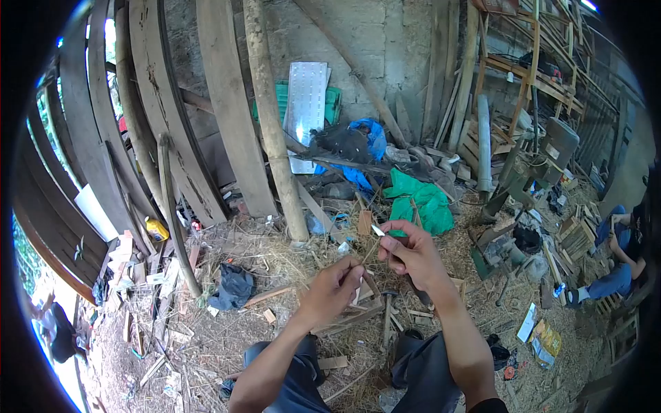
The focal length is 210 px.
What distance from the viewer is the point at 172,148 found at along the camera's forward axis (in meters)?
0.765

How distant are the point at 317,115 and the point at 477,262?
1137 mm

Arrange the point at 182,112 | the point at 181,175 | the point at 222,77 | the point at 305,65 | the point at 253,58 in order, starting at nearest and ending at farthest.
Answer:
the point at 253,58
the point at 222,77
the point at 182,112
the point at 181,175
the point at 305,65

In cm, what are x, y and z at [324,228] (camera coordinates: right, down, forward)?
(-6.5, 7.4, 97.9)

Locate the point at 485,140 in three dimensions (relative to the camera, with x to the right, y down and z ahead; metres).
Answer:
(0.902, -0.439, 1.018)

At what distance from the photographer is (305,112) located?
1.100 meters

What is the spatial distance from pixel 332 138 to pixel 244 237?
0.687 m

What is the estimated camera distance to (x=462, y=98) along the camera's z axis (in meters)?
1.121

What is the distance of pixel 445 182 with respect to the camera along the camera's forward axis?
1155 mm

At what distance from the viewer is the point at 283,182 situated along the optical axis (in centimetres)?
84.0

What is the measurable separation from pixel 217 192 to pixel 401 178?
0.975 m

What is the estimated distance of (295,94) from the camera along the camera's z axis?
105.8 centimetres

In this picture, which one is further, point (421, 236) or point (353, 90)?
point (353, 90)

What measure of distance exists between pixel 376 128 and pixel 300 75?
573 millimetres

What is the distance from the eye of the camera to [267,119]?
71.4 cm

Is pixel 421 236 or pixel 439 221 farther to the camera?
pixel 439 221

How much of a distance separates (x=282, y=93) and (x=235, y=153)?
49.5 cm

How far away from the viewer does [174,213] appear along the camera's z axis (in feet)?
2.493

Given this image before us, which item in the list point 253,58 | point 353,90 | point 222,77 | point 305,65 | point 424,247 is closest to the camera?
point 424,247

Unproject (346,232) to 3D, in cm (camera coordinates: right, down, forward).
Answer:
(3.4, 9.0, 97.3)

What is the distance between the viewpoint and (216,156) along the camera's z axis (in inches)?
43.29

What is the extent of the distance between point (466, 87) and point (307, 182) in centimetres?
124.5

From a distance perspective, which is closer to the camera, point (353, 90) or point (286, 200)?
point (286, 200)
